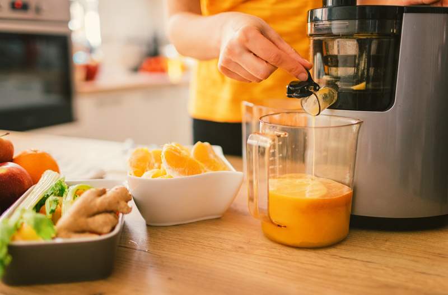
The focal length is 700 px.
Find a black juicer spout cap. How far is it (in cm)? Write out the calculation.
Location: (302, 88)
Edge pixels: (286, 93), (318, 84)
Span in the image = √((318 − 286)² + (93 − 84)²) = 33 px
Actual span ≈ 4.1 cm
Distance = focal length × actual span ÷ span in the image = 700 × 4.1 ÷ 33 = 87.0 cm
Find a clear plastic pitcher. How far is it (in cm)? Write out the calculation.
Location: (303, 176)
Edge pixels: (301, 246), (304, 113)
Span in the image = √((304 − 301)² + (246 − 113)²) = 133 px
Actual span ≈ 16.7 cm
Distance = focal length × actual span ÷ span in the image = 700 × 16.7 ÷ 133 = 87.9 cm
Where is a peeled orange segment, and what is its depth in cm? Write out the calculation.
Location: (180, 162)
Edge pixels: (162, 152), (202, 173)
Span in the image = √((202 − 162)² + (173 − 152)²) = 45 px
Actual span ≈ 5.9 cm
Distance = focal length × actual span ÷ span in the image = 700 × 5.9 ÷ 45 = 91.8 cm
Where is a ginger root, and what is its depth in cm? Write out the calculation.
Location: (94, 213)
Edge pixels: (56, 234), (129, 193)
Span in the image = √((129 − 56)² + (234 − 193)²) = 84 px
Actual span ≈ 9.3 cm
Distance = focal length × actual span ÷ span in the image = 700 × 9.3 ÷ 84 = 77.5 cm
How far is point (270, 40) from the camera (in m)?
0.94
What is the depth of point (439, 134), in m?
0.91
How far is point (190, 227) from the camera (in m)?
0.94
